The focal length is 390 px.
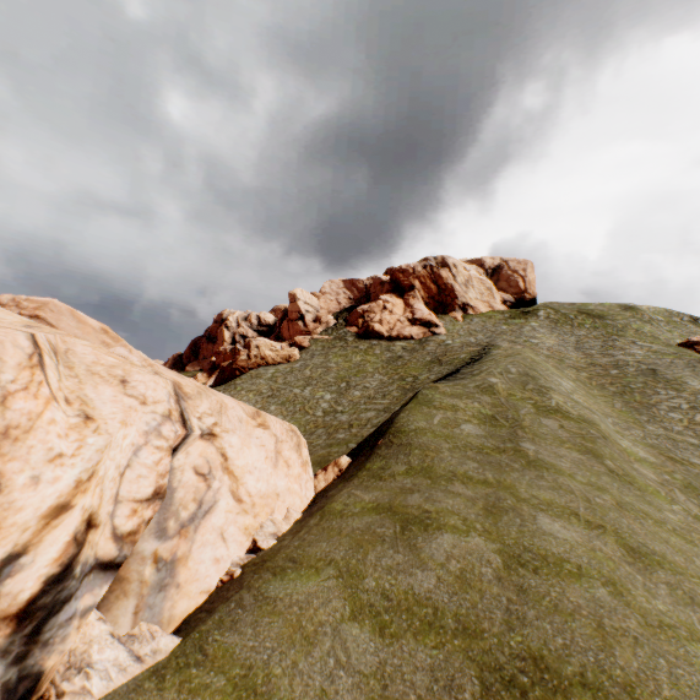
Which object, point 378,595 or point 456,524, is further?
point 456,524

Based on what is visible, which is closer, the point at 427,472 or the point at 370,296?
the point at 427,472

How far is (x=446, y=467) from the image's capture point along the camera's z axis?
623 inches

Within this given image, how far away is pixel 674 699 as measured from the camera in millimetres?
7028

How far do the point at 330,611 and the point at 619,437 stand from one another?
66.4 feet

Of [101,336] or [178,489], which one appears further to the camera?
[101,336]

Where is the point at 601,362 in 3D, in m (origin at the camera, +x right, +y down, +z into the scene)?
(25.65, 1.37, 40.41)

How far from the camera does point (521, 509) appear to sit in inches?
505

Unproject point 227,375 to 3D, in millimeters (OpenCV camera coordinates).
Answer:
(-15396, 3356, 48909)

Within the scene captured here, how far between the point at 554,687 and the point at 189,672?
23.9 feet

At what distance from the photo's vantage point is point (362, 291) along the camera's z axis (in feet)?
233

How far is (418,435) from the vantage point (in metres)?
18.7

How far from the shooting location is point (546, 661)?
25.7ft

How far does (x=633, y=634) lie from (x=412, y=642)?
479 cm

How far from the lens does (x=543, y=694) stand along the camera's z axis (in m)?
7.26

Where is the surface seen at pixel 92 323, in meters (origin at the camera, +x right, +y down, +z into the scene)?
(-8.55, -0.86, 12.94)

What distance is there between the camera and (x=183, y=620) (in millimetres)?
10239

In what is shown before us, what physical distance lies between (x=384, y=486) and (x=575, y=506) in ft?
22.1

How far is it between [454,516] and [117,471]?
9.55 meters

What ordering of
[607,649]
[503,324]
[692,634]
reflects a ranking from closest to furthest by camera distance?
[607,649]
[692,634]
[503,324]

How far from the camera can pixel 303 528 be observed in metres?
13.0

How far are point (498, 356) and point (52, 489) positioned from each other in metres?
33.4

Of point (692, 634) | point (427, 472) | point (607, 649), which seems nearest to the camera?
point (607, 649)
